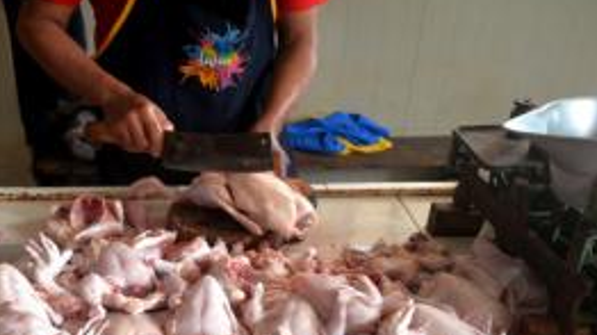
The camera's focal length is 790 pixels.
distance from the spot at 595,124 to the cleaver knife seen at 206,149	53 cm.
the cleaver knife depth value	115 cm.
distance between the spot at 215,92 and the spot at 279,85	12 cm.
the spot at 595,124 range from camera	107 cm.
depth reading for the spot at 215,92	139 cm.
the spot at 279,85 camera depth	143 cm.
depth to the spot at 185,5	132 cm.
